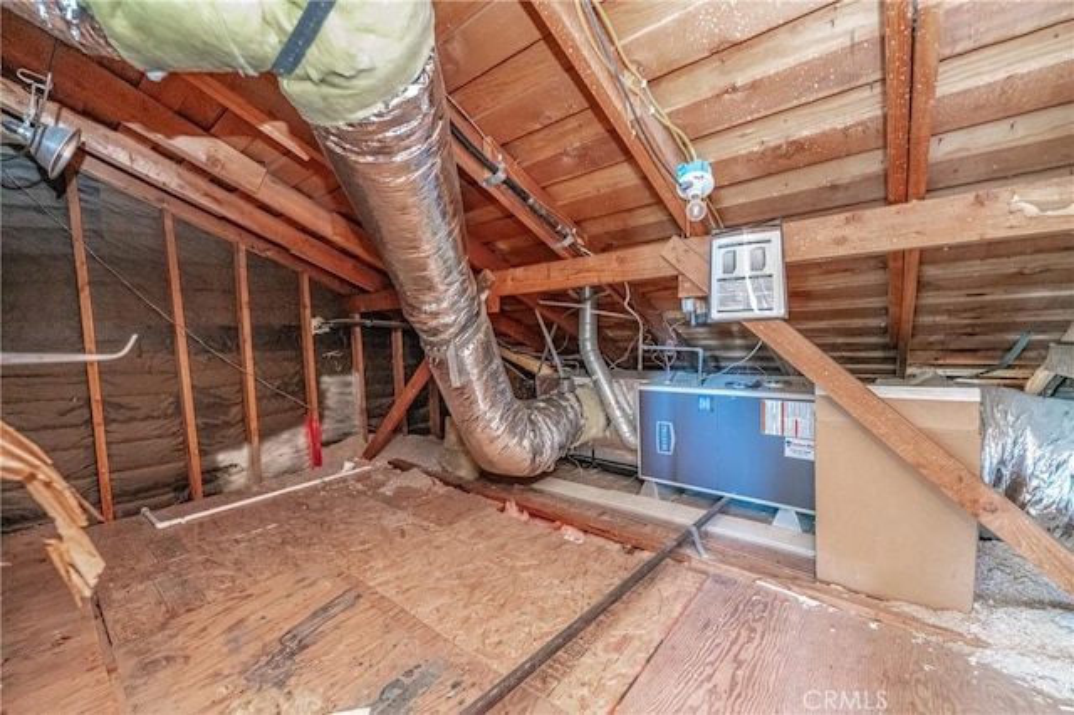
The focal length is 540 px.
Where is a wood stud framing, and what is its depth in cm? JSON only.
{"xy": [91, 349], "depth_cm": 212.5}
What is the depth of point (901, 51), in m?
1.142
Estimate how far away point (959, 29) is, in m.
1.143
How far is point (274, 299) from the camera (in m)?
2.714
